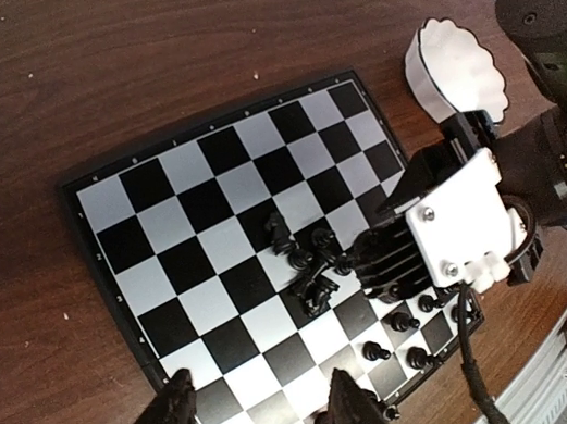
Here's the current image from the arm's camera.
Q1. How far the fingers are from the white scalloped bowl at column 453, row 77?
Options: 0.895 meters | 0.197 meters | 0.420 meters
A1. 0.420 meters

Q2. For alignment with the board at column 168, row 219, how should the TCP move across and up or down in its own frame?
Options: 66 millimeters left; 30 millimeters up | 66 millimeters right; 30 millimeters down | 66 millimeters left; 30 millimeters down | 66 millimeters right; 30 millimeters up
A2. 66 millimeters left; 30 millimeters down

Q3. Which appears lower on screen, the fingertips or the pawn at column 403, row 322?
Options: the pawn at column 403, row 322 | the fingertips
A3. the fingertips

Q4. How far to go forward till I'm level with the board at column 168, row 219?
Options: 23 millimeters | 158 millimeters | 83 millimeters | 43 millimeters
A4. 158 millimeters

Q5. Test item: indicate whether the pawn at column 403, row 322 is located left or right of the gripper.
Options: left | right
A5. right

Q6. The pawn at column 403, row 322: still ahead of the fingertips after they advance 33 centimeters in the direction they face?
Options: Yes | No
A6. No

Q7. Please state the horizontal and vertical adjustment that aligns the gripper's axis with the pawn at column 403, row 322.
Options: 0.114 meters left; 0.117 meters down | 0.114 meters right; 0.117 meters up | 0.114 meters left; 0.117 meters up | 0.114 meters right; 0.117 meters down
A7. 0.114 meters right; 0.117 meters down

